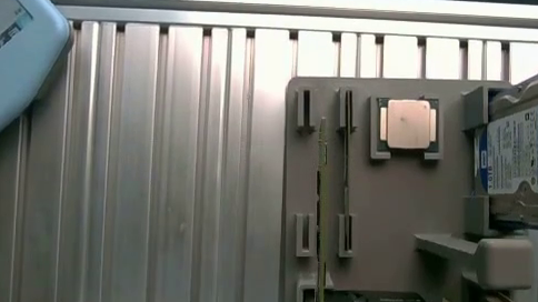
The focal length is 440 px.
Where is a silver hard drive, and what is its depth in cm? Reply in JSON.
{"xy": [527, 159], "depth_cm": 30.5}
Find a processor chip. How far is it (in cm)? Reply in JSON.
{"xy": [409, 124], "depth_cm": 38.2}
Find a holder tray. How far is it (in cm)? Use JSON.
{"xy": [389, 214], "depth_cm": 39.2}
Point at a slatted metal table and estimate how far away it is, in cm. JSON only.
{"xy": [167, 192], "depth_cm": 39.4}
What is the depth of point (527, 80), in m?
0.31
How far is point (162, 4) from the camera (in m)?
0.40
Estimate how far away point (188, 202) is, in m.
0.39
